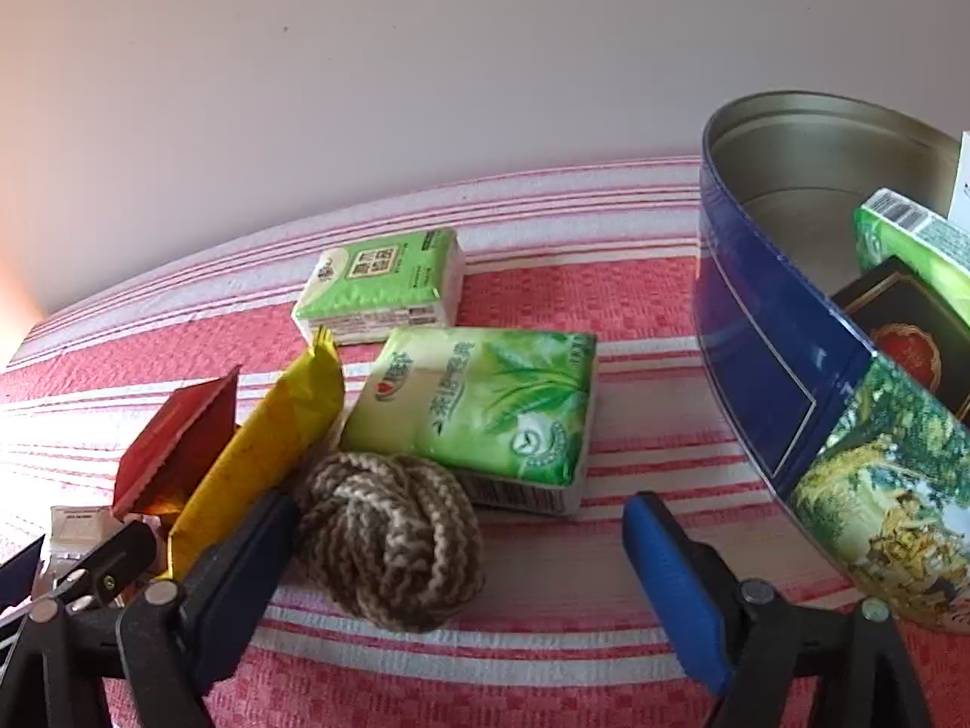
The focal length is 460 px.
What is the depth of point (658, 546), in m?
0.089
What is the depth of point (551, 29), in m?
0.205
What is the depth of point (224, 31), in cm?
20.4
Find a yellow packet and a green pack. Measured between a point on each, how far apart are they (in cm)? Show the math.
Yellow packet: pixel (301, 406), depth ≈ 12.6 cm
Green pack: pixel (498, 406), depth ≈ 12.1 cm
Gap across the image ≈ 5.5 cm
Depth gap = 12.6 − 12.1 = 0.5 cm
Total distance = √(gap across the image² + depth gap²) = √(5.5² + 0.5²) = 5.5 cm
